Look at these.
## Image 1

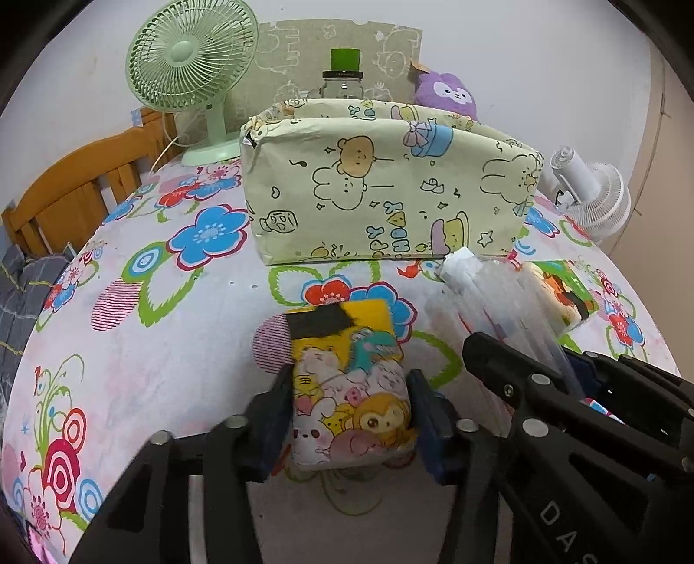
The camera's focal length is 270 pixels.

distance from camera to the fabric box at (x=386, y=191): 0.14m.
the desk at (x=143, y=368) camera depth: 0.12m.
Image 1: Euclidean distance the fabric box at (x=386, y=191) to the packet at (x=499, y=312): 0.09m.
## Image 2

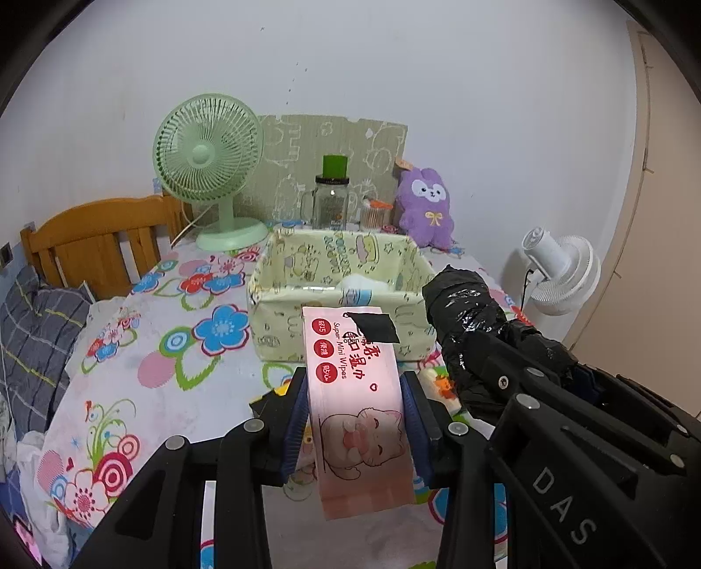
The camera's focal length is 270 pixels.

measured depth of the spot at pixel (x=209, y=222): 0.64m.
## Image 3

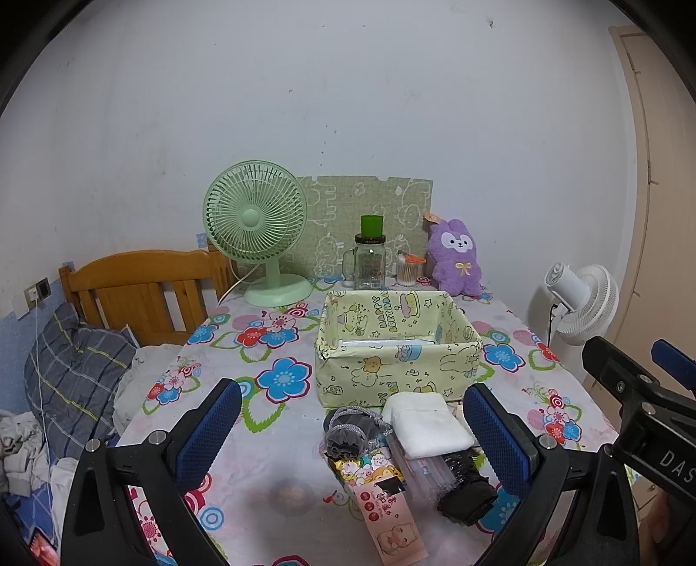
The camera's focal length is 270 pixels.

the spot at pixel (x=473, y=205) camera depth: 0.69m.
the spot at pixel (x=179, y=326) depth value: 0.80m.
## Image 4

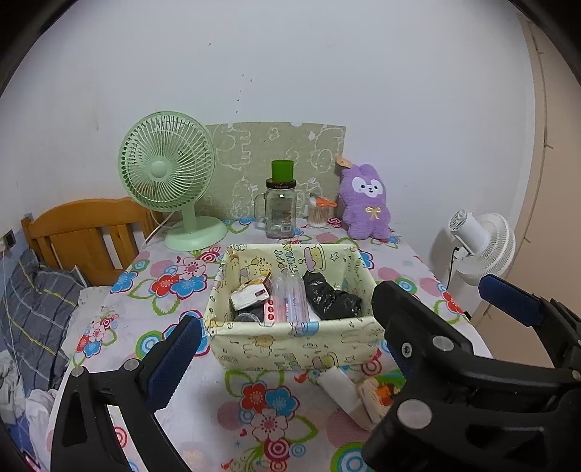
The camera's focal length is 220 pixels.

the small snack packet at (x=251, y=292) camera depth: 0.27m.
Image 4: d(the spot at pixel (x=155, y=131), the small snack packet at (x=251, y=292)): 0.34m.
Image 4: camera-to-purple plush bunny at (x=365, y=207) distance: 0.54m.
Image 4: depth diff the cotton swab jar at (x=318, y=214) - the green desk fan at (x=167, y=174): 0.24m.
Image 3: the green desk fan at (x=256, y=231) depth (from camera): 0.48m.
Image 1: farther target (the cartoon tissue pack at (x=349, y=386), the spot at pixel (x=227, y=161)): The spot at pixel (x=227, y=161).
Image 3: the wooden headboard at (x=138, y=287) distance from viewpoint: 0.71m.
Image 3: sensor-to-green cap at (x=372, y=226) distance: 0.58m.
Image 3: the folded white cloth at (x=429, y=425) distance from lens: 0.24m.
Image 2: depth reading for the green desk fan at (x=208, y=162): 0.36m.
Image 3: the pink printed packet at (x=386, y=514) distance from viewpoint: 0.18m.
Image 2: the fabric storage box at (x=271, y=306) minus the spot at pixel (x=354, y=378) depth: 0.13m.
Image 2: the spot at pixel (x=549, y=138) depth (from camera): 0.57m.
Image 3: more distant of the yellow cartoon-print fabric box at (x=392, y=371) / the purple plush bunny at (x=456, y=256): The purple plush bunny.
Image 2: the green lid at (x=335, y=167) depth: 0.50m.
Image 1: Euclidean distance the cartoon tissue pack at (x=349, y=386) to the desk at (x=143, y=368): 0.13m.
